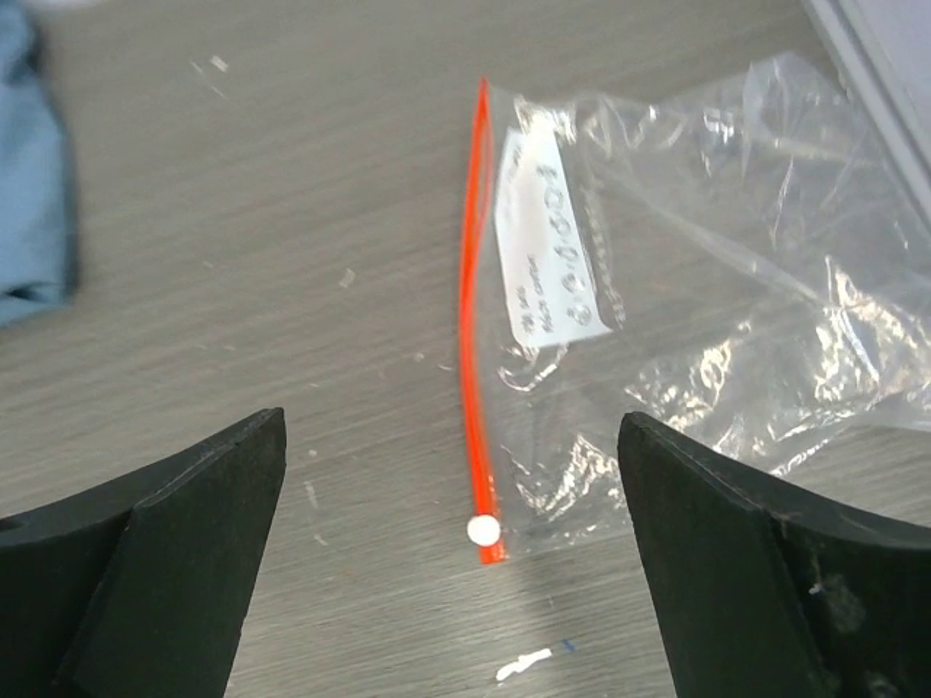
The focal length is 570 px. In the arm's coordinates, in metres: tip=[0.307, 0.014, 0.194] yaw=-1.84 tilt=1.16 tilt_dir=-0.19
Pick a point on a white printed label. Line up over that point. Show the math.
White printed label: pixel (544, 265)
Going straight down, the gripper lands at: (508, 474)
Offset right in the picture ≈ 0.025 m
Offset up in the picture ≈ 0.121 m
Picture right, in the arm's axes = (cos(yaw), sin(yaw)) = (cos(-1.84), sin(-1.84)) = (-0.266, -0.964)
Picture up, in the arm's axes = (-sin(yaw), cos(yaw)) = (0.964, -0.266)
Move = offset right · picture right + offset up · picture up = 0.025 · (-0.266, -0.964) + 0.121 · (0.964, -0.266) = (0.110, -0.056) m
Target = tip + move = (0.307, 0.014) + (0.110, -0.056) = (0.417, -0.042) m
Length of the move = √(0.110² + (-0.056)²) = 0.123 m
Lined up before the move (within 0.02 m)? 0.123 ≥ 0.02, so no
